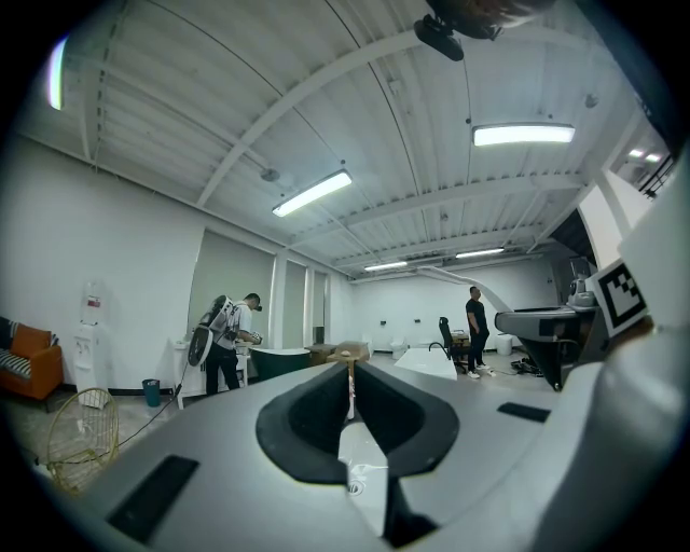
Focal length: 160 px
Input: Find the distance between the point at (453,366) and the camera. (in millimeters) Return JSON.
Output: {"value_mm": 1544}
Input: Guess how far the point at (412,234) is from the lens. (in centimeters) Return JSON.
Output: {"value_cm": 320.6}
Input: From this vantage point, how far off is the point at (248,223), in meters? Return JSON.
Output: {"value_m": 2.511}
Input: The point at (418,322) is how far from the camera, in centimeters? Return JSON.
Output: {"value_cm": 437.9}
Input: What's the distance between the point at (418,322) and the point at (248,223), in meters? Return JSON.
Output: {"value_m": 4.809}
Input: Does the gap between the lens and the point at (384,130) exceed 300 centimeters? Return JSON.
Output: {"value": false}
